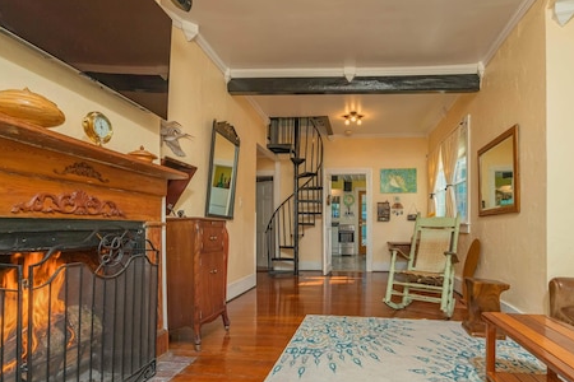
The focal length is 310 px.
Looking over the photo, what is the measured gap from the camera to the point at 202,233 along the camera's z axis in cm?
228

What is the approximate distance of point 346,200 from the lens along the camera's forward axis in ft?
28.8

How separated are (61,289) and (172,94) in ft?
5.91

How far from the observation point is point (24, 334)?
133 centimetres

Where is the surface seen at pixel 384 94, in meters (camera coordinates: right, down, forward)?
(1.32, -1.24, 3.99)

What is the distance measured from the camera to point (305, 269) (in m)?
5.88

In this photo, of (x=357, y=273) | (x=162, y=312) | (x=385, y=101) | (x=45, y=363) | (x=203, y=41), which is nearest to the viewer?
(x=45, y=363)

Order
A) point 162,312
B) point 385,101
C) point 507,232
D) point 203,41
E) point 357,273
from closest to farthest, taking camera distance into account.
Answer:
point 162,312
point 507,232
point 203,41
point 385,101
point 357,273

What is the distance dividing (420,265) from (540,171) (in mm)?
1669

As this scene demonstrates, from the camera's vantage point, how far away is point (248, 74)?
3.86 m

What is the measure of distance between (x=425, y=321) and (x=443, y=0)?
2715 mm

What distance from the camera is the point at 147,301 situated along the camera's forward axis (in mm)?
1826

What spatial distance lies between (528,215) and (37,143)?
9.92 ft

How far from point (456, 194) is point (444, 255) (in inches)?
54.1

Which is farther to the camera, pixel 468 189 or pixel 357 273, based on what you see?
pixel 357 273

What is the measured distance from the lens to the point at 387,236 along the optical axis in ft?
18.8

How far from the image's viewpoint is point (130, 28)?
1893 mm

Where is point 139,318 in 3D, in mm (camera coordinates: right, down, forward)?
(-782, 714, 1766)

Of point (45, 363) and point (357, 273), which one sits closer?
point (45, 363)

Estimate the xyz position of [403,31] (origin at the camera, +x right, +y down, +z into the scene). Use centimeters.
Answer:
(112, -148, 288)

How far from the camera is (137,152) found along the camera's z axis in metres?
1.85

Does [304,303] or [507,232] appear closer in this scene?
[507,232]

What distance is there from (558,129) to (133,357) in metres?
3.10
